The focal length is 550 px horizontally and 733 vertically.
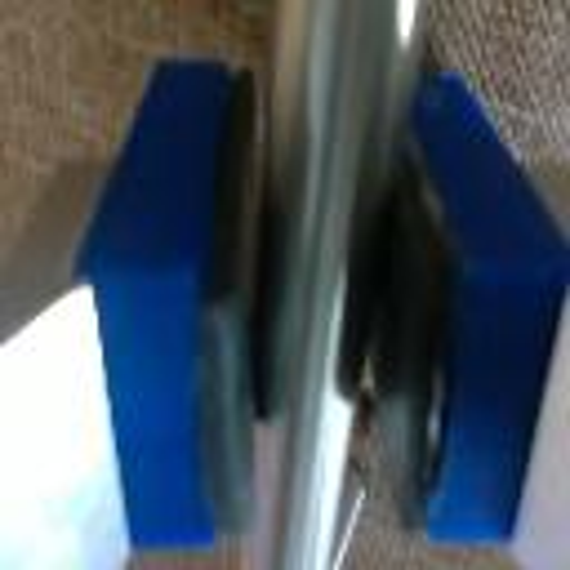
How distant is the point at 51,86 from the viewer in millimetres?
311

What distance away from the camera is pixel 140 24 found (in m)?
0.276

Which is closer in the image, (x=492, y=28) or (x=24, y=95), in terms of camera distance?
(x=492, y=28)

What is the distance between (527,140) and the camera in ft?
0.794

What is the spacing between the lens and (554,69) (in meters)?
0.227

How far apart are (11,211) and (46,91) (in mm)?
74

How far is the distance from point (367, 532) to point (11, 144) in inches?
12.37

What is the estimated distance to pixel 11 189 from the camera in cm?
35.1

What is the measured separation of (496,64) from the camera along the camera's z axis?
233mm

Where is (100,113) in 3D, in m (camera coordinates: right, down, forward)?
(-0.102, -0.070, 0.305)

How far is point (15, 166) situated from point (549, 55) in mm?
300

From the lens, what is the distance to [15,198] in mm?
350

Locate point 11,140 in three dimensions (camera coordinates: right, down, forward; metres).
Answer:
(-0.168, -0.066, 0.339)

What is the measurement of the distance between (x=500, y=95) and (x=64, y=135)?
23.5 cm

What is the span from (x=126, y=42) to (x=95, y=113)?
1.59 inches

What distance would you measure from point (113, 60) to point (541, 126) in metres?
0.209

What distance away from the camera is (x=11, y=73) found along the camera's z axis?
0.319 m

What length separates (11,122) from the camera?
33.4 cm

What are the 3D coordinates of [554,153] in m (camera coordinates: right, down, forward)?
(0.116, -0.042, 0.240)
